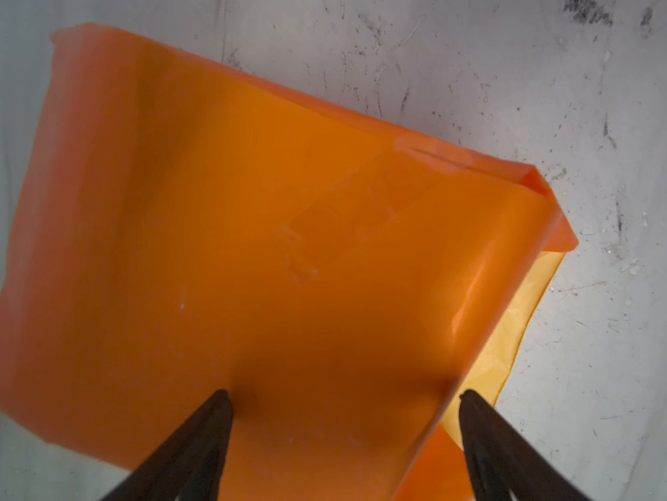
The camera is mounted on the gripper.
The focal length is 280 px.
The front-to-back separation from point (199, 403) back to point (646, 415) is 6.2 cm.
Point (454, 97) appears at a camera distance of 15.5 cm.
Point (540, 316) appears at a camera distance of 16.4 cm.
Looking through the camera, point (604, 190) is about 15.3 cm away.
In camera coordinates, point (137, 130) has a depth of 9.2 cm.
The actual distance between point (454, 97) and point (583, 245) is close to 11.1 cm.
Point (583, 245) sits 15.7 cm from the camera.
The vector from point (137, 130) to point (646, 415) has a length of 29.7 cm.
